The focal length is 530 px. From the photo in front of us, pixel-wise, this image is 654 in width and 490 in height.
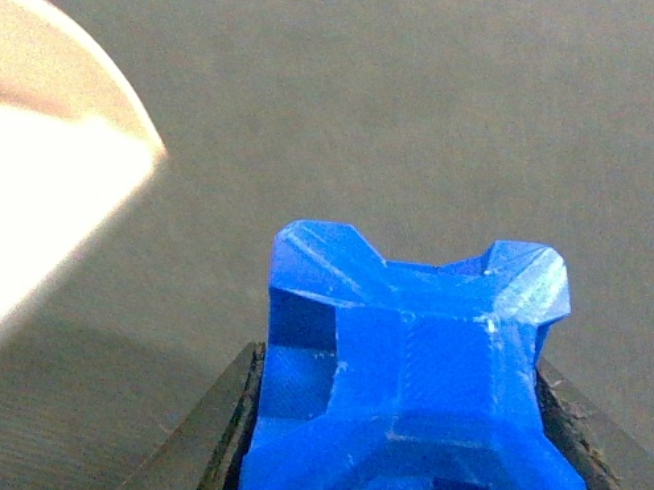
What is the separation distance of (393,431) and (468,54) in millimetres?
439

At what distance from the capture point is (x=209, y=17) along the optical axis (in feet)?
1.447

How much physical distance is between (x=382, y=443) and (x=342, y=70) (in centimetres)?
38.7

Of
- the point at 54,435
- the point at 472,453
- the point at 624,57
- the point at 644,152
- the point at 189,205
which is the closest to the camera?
the point at 472,453

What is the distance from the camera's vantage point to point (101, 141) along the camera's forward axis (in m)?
0.216

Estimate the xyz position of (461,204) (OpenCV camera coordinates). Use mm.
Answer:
(87, -27, 340)

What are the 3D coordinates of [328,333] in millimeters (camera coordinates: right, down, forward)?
(0, 13, 75)

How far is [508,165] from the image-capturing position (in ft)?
1.201

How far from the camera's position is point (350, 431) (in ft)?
0.204

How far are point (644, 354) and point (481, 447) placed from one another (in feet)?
0.903

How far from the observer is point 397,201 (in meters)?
0.335

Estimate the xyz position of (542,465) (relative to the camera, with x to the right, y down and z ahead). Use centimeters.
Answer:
(2.7, 2.8, 6.6)

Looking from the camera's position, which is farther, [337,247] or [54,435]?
[54,435]

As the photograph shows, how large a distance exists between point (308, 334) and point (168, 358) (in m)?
0.202

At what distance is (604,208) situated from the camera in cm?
35.0

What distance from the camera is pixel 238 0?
46.0 cm

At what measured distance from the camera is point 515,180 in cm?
35.8

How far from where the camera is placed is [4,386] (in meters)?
0.247

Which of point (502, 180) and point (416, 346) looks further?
point (502, 180)

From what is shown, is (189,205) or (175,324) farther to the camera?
(189,205)

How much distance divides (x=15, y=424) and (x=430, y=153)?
0.286 metres

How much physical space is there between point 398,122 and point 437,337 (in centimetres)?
33.4

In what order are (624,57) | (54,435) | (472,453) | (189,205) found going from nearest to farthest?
(472,453)
(54,435)
(189,205)
(624,57)
